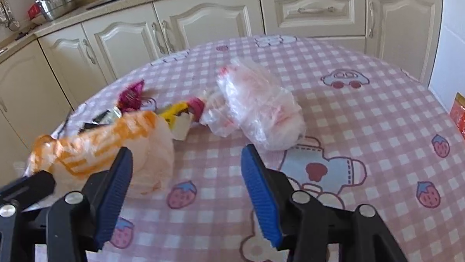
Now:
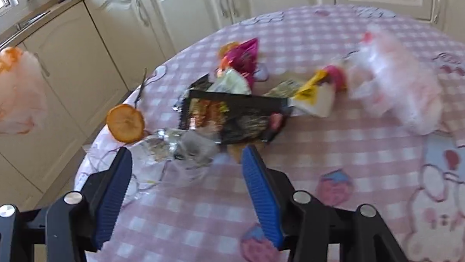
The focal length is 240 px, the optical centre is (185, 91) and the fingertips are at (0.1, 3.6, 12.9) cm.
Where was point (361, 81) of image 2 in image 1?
[211, 109]
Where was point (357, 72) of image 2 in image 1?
[215, 101]
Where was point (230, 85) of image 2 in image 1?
[113, 119]
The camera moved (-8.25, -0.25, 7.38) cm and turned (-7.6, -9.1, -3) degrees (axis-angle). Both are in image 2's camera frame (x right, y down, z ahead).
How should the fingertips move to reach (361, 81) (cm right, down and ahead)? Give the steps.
Same point in image 1: (211, 109)
Lens distortion: too large to triangulate
Depth ≈ 16.5 cm
Right of the camera ≈ 15.1 cm
Down from the camera ≈ -0.8 cm
Offset = (right, down, depth) - fingertips = (15.1, -0.8, 16.5) - (0.1, 3.6, 12.9) = (15.0, -4.4, 3.6) cm
Between the fingers? no
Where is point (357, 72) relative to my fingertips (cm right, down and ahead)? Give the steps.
Same point in image 1: (215, 101)
Lens distortion: too large to triangulate
Depth ≈ 17.4 cm
Right of the camera ≈ 15.4 cm
Down from the camera ≈ -1.7 cm
Offset = (right, down, depth) - fingertips = (15.4, -1.7, 17.4) - (0.1, 3.6, 12.9) = (15.3, -5.3, 4.5) cm
Between the fingers? no
